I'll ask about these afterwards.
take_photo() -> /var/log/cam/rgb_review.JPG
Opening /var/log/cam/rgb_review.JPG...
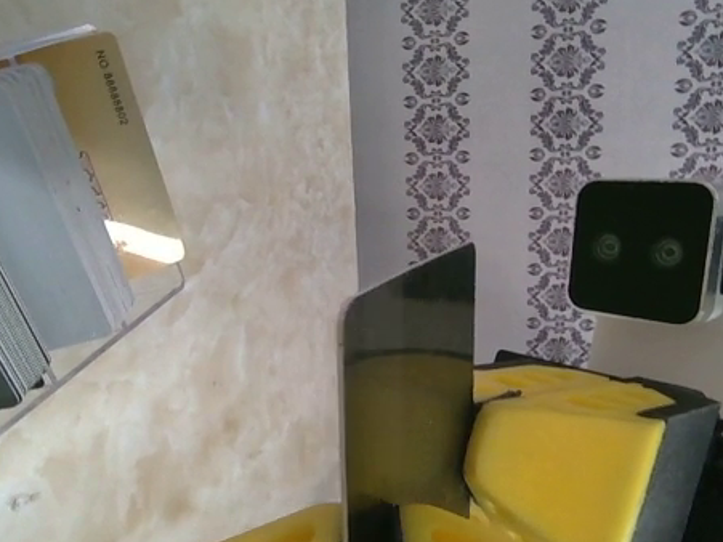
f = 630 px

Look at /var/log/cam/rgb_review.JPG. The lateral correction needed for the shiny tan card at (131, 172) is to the left.
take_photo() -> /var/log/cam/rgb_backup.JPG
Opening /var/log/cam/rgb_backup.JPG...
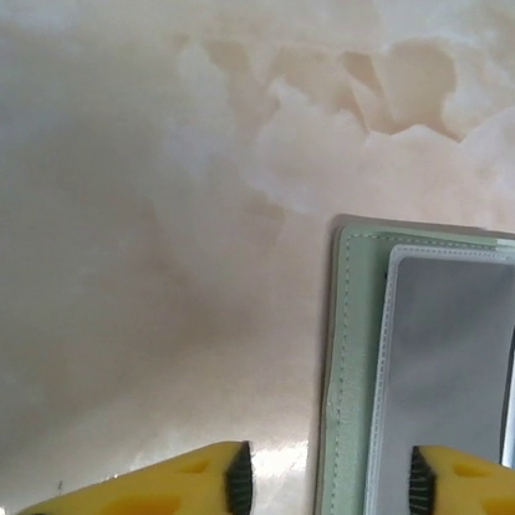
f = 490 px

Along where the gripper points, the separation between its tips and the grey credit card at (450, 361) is 6.1 centimetres.
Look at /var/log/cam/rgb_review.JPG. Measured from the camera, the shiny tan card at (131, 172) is 22.7 centimetres away.
